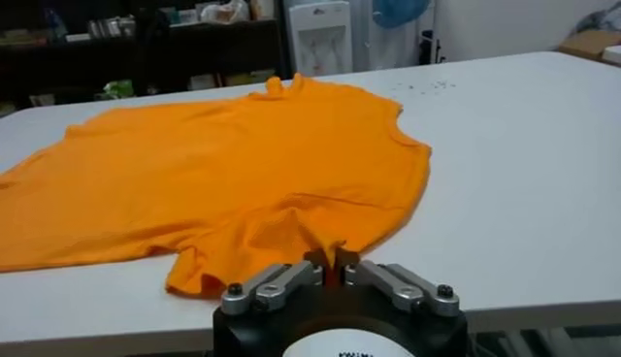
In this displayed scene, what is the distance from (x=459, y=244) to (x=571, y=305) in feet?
0.229

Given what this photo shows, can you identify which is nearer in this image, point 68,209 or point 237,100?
point 68,209

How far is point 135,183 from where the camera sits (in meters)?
0.358

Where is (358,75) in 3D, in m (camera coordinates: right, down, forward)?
(0.093, -0.219, 0.665)

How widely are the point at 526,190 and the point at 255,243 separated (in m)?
0.238

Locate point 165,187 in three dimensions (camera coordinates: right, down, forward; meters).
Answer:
(-0.160, 0.009, 0.341)

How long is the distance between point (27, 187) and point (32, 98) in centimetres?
210.9

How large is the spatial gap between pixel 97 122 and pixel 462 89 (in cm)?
62.5

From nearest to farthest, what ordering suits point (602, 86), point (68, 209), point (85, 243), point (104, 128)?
point (85, 243), point (68, 209), point (602, 86), point (104, 128)

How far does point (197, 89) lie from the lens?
1.921 meters

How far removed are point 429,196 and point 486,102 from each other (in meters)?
0.265

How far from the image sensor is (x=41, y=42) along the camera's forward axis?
1745 millimetres

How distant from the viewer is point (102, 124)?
1.785 feet

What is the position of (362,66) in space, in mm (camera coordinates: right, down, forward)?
(272, -637, 1785)

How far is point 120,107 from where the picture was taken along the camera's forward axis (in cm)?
64.2

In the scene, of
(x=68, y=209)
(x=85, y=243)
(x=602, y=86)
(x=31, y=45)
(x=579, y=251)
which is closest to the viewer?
(x=579, y=251)

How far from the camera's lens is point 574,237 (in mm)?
226

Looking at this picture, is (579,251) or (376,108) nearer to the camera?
(579,251)

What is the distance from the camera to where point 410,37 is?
1943 millimetres

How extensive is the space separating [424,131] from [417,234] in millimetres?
194

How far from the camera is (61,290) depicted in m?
0.232

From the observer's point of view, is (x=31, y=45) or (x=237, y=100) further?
(x=31, y=45)

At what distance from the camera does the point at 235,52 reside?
6.276 ft
